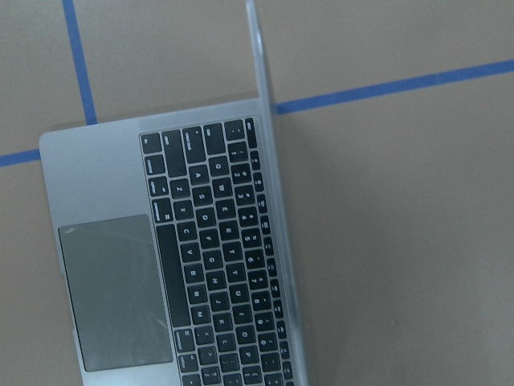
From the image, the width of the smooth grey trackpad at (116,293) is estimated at 8.5 cm.
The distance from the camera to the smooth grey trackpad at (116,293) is 34.5 cm.
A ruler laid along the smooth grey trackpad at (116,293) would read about 13.8 cm.
